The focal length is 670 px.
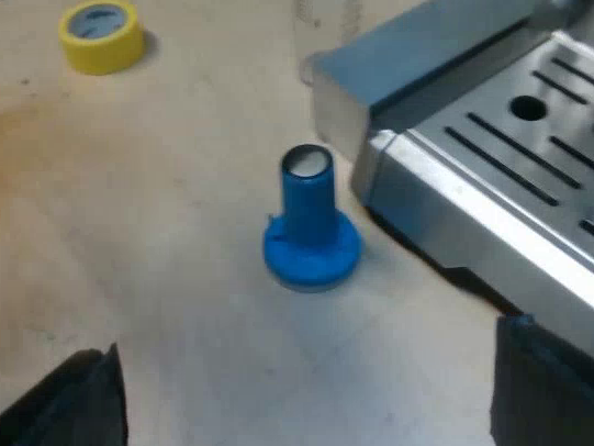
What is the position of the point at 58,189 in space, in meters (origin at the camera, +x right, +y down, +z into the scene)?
(-0.141, -0.020, 0.398)

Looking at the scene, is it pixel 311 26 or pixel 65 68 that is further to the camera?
pixel 65 68

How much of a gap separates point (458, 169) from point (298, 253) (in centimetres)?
8.7

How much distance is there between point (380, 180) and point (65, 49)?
0.832ft

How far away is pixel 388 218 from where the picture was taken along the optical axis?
0.347m

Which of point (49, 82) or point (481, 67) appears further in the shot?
point (49, 82)

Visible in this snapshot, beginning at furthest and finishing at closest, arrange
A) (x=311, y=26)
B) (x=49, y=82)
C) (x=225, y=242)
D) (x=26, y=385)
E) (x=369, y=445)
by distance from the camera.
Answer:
(x=49, y=82)
(x=311, y=26)
(x=225, y=242)
(x=26, y=385)
(x=369, y=445)

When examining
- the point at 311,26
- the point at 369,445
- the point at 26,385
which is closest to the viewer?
the point at 369,445

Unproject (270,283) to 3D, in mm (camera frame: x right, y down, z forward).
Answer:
(-14, 32, 347)

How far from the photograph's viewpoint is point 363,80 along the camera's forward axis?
1.205ft

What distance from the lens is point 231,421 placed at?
0.300 metres

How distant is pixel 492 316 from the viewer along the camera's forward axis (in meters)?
0.327

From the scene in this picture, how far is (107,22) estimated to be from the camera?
18.48 inches

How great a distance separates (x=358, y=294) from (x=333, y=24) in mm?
169

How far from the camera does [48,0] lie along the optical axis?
53.3cm

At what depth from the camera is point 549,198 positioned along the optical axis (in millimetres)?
301

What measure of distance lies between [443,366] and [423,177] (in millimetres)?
89

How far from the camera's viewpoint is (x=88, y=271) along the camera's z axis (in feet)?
1.173

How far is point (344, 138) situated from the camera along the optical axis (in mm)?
390

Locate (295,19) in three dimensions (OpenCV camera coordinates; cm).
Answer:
(-0.1, -12.5, 41.4)

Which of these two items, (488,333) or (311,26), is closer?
(488,333)

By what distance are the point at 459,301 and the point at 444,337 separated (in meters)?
0.023
